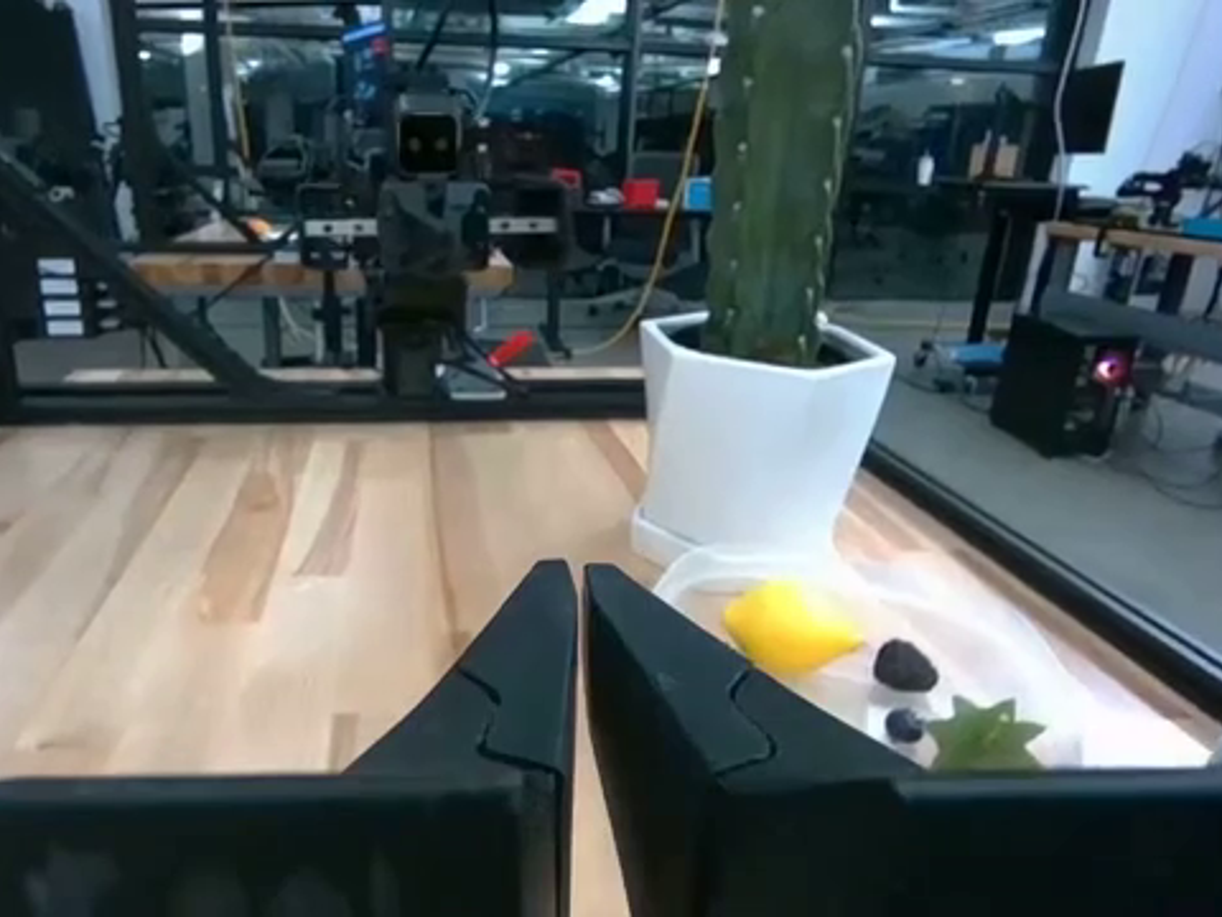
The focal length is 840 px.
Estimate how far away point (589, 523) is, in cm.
56.4
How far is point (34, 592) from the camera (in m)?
0.46
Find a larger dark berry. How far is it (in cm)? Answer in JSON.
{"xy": [905, 671], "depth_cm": 38.4}
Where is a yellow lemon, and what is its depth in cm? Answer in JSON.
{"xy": [790, 627], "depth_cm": 39.6}
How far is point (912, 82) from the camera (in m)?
4.32
